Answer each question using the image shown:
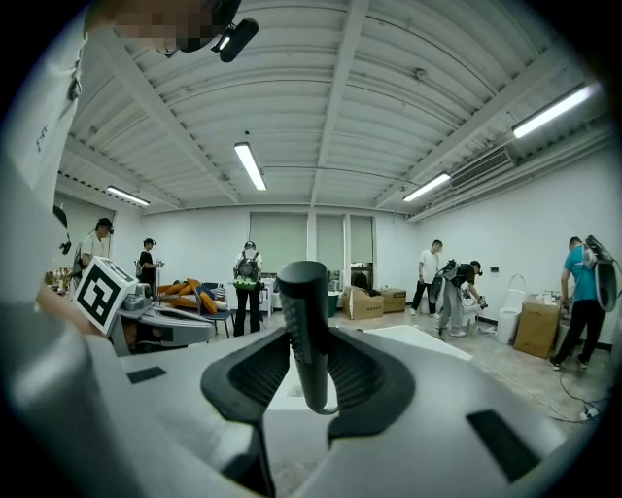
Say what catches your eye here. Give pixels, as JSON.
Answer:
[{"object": "handle", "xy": [309, 320]}]

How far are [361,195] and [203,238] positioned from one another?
4.032m

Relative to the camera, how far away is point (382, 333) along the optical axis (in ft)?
3.615

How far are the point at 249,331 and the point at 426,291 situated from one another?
143.31 inches

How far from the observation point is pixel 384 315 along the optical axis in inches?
114.22

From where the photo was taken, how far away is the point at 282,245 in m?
3.557

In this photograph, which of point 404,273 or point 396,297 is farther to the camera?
point 404,273

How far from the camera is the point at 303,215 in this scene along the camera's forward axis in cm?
365.7

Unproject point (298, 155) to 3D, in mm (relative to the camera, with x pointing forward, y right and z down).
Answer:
(1995, -212, -1482)

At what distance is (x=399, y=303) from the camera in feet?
9.894

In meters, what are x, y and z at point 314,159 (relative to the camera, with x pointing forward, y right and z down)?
(2.094, 0.026, -1.477)

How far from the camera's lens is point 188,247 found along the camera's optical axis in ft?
10.163

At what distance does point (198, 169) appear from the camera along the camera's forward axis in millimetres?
1993

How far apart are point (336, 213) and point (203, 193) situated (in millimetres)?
3251

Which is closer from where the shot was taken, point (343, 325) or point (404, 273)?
point (343, 325)

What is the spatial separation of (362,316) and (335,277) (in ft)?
4.028

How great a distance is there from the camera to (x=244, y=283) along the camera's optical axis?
81.07 inches

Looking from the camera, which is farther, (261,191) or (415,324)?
(261,191)
